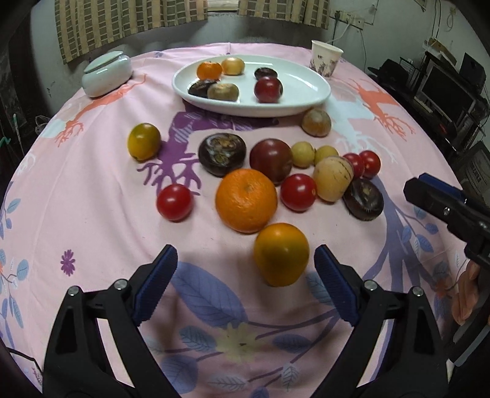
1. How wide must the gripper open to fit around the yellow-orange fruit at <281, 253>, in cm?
3.6
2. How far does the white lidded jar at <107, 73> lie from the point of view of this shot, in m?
0.265
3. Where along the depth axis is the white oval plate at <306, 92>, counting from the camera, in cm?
27.6
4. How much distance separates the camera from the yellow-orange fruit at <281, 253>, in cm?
10.8
